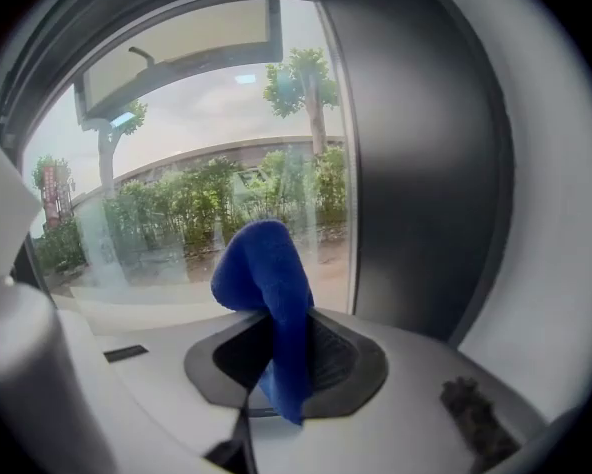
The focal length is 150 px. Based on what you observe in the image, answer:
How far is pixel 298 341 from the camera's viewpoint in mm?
86

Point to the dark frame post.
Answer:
(419,175)

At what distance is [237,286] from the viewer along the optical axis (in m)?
0.105

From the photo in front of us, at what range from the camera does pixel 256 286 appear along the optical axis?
10.2cm

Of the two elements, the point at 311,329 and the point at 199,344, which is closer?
the point at 199,344

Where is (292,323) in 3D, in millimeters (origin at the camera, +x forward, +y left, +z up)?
(88, 2, -54)

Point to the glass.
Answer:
[198,204]

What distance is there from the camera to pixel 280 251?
0.098 meters

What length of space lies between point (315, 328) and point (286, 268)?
1.63 inches

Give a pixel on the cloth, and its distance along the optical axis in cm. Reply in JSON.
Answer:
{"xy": [264, 270], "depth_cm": 9.6}

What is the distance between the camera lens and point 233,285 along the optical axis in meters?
0.105

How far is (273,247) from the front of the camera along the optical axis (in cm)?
9.8

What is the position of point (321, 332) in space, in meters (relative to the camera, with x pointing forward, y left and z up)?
(0.078, -0.015, -0.055)

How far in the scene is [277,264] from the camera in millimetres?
96

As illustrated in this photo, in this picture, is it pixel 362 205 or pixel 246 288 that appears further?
pixel 362 205

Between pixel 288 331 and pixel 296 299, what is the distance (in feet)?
0.070

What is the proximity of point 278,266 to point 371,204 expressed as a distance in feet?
0.343

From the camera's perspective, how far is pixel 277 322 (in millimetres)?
89

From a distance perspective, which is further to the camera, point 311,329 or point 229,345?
point 311,329
